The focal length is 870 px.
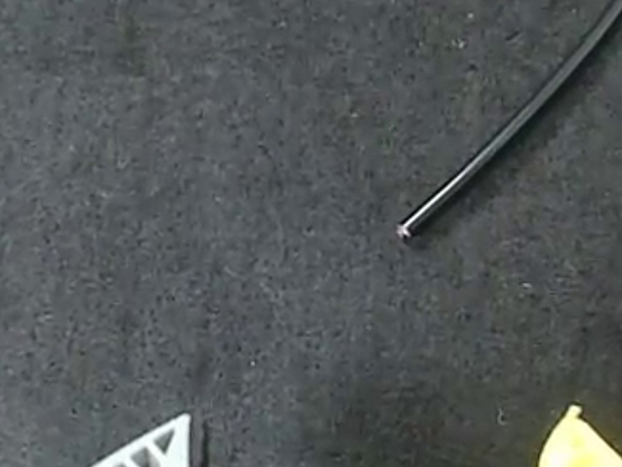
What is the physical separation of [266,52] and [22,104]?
5.2cm

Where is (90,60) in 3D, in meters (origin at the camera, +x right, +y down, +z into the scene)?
(-0.046, -0.036, 0.182)

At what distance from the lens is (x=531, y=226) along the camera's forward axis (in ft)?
0.56

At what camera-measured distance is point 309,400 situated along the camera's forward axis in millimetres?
161

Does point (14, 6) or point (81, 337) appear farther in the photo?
point (14, 6)

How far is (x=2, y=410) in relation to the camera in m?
0.16

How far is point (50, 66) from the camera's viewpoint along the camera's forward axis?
18.2cm

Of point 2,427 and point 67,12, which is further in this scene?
point 67,12

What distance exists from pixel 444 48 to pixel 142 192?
0.07m

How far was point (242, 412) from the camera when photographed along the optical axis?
161 millimetres

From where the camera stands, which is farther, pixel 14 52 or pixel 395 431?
pixel 14 52

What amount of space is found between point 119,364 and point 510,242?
78 mm

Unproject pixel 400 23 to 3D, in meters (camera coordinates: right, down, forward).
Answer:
(0.018, -0.042, 0.182)

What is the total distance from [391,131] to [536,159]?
2.8 centimetres

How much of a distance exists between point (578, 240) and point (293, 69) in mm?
65

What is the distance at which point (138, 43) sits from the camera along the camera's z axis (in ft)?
0.60

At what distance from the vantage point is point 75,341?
166 millimetres

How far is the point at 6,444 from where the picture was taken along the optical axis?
0.16 m

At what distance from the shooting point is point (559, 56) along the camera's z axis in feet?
0.59

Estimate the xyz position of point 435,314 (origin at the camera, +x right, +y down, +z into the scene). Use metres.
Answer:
(0.023, 0.015, 0.165)
